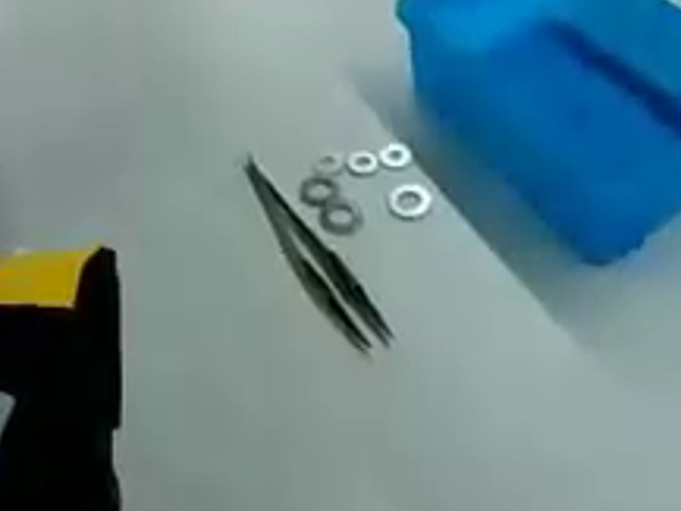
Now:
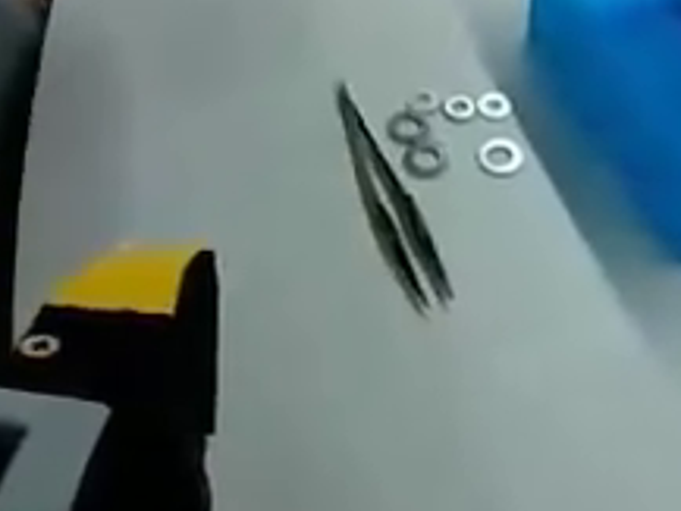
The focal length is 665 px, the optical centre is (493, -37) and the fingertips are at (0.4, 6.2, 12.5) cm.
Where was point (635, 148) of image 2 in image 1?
[531, 169]
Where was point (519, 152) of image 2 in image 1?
[426, 193]
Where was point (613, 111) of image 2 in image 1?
[505, 139]
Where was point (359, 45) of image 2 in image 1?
[257, 120]
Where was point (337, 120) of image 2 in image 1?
[251, 193]
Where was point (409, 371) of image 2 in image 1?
[360, 408]
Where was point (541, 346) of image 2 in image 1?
[480, 365]
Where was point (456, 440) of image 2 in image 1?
[422, 463]
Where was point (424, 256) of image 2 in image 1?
[358, 303]
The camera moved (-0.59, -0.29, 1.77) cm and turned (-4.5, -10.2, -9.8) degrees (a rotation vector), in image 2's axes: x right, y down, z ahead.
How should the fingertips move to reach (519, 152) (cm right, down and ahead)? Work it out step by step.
Match in image 1: (426, 193)
Lens distortion: too large to triangulate
Depth by eye ≈ 27.9 cm
Right of the camera ≈ 1.1 cm
Down from the camera ≈ 8.1 cm
Offset = (right, down, depth) - fingertips = (1.1, 8.1, 27.9) - (0.4, 6.2, 12.5) = (0.7, 1.9, 15.4) cm
Between the fingers? no
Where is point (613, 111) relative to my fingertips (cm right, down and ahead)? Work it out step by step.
Match in image 1: (505, 139)
Lens distortion: too large to triangulate
Depth by eye ≈ 26.6 cm
Right of the camera ≈ 4.9 cm
Down from the camera ≈ 6.1 cm
Offset = (right, down, depth) - fingertips = (4.9, 6.1, 26.6) - (0.4, 6.2, 12.5) = (4.5, -0.1, 14.1) cm
Between the fingers? no
